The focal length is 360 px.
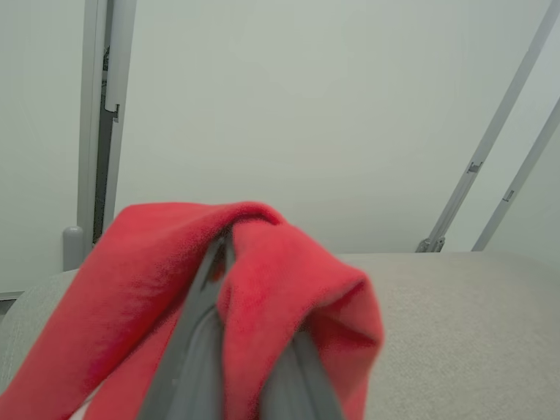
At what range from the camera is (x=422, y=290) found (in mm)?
582

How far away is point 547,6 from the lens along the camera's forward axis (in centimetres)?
92.7

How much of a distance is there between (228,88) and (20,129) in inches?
14.63

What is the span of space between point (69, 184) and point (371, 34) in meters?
0.671

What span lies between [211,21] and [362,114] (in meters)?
0.401

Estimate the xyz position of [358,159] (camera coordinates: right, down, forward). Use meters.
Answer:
(0.191, -0.124, 0.917)

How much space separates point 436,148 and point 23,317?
100.7 centimetres

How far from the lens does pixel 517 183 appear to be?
3.483ft

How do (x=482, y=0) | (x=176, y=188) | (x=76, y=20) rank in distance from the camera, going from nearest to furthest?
(x=76, y=20)
(x=176, y=188)
(x=482, y=0)

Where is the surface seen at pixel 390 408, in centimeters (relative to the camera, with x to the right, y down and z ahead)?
(10.7, 19.4, 35.3)

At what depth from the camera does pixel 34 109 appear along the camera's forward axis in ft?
1.820

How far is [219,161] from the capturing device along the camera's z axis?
0.753 metres

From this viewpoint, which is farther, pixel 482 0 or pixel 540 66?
pixel 540 66

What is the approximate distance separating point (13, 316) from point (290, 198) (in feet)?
2.073

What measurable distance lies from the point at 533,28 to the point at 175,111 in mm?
919

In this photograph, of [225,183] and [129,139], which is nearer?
[129,139]

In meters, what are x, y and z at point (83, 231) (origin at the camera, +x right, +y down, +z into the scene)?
(-0.404, 0.044, 0.696)

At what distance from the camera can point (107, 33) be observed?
0.571 metres

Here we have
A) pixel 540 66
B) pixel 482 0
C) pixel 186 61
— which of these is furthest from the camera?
pixel 540 66

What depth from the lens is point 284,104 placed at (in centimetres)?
75.4

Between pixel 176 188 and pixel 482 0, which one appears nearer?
pixel 176 188

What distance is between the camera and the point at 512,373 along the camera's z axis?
17.89 inches

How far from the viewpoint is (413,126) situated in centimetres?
94.2
